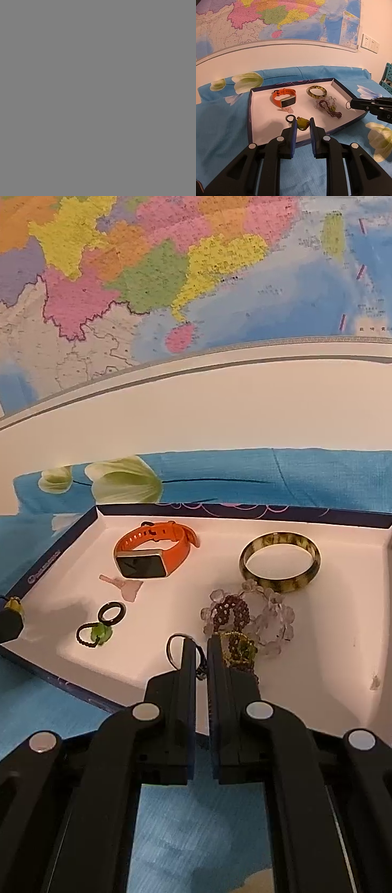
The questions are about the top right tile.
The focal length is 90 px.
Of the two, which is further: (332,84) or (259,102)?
(332,84)

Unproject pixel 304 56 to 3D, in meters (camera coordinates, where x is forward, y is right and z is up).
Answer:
(0.339, 0.040, 0.165)

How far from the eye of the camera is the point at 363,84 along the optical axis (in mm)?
369

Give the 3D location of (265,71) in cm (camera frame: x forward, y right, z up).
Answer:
(31.9, -10.6, 9.6)

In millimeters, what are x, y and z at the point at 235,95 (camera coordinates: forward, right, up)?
(278, -204, 10)

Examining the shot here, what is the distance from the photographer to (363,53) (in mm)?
399

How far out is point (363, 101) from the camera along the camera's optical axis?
139 mm

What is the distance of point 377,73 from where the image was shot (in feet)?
1.85

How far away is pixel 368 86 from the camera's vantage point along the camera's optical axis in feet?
1.17

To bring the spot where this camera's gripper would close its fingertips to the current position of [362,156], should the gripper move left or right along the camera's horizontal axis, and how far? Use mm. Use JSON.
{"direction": "right", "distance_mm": 41}

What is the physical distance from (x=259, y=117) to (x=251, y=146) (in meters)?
0.15

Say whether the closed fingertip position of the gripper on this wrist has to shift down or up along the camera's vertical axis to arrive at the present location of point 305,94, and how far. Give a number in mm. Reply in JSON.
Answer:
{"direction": "up", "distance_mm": 45}

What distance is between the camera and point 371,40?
1.118 feet

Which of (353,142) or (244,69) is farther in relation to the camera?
(244,69)

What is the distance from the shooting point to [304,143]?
152 millimetres

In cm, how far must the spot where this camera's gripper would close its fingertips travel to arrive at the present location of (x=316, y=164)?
8.9

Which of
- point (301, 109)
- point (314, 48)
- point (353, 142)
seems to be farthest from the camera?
point (314, 48)

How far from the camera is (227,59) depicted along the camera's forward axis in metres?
0.25

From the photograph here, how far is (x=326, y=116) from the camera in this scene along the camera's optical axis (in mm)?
219

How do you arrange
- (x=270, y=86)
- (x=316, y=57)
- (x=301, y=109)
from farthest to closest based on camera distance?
(x=316, y=57) → (x=270, y=86) → (x=301, y=109)

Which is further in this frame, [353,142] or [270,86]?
[270,86]

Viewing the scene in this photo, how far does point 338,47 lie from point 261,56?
339 millimetres

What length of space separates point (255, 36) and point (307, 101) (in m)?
0.28

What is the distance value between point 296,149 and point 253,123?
0.11 meters

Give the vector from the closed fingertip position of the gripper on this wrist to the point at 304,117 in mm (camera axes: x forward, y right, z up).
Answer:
(86, 12, -13)

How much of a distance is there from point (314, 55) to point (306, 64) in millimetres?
52

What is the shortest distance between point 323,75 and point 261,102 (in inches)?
11.18
